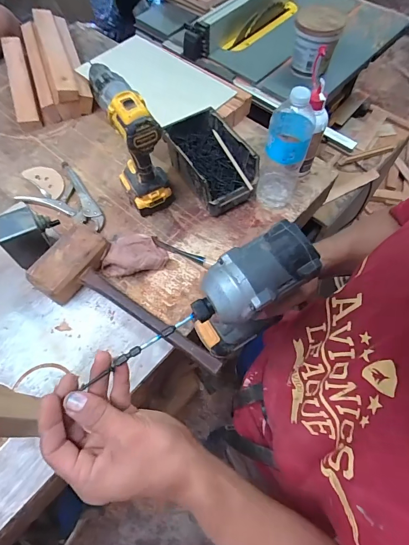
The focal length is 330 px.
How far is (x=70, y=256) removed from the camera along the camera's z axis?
0.608 m

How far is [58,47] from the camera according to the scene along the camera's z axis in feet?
2.851

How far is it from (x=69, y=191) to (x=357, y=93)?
113.7 centimetres

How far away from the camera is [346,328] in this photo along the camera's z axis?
318 millimetres

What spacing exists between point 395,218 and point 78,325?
541 mm

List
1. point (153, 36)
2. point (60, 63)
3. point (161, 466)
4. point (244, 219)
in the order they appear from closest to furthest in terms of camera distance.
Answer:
1. point (161, 466)
2. point (244, 219)
3. point (60, 63)
4. point (153, 36)

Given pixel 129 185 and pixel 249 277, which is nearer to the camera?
pixel 249 277

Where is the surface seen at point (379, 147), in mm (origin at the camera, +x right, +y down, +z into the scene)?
(635, -456, 1206)

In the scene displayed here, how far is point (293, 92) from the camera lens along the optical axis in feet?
1.717

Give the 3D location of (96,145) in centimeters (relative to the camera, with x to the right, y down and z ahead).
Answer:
(-27.3, -32.2, 84.0)

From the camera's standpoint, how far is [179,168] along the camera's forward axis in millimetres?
742

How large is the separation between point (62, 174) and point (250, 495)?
2.487ft

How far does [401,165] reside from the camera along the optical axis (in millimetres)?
1812

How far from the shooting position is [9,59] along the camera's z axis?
96.1 centimetres

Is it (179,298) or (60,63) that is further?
(60,63)

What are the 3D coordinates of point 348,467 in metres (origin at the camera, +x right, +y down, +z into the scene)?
(0.116, 0.158, 0.269)

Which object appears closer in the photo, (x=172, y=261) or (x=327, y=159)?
(x=172, y=261)

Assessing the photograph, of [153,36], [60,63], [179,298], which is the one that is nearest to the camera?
[179,298]

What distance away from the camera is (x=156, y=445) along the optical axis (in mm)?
253

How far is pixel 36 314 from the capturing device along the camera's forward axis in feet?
2.043

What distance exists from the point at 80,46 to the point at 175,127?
618mm

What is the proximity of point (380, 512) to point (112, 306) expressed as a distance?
51.1cm

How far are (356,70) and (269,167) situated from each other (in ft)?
1.538
